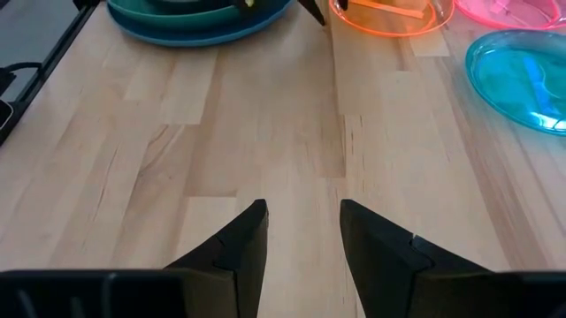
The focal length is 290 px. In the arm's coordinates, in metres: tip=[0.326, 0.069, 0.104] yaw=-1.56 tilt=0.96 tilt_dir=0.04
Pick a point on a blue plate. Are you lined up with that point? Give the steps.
Blue plate: at (165, 38)
Going straight down, the gripper lands at: (302, 279)
Offset right in the image ≈ -0.152 m
Offset up in the image ≈ 0.262 m
Image right, in the arm's axes = (cos(yaw), sin(yaw)) = (cos(-1.56), sin(-1.56)) = (0.011, -1.000)
Image up, in the arm's axes = (-sin(yaw), cos(yaw)) = (1.000, 0.011)
Move = offset right × image right + offset up × image up = -0.152 × (0.011, -1.000) + 0.262 × (1.000, 0.011) = (0.260, 0.155) m
New position = tip + move = (0.326, 0.069) + (0.260, 0.155) = (0.586, 0.224) m
Length of the move = √(0.260² + 0.155²) = 0.303 m
Lined up (within 0.02 m)? 0.303 ≥ 0.02, so no
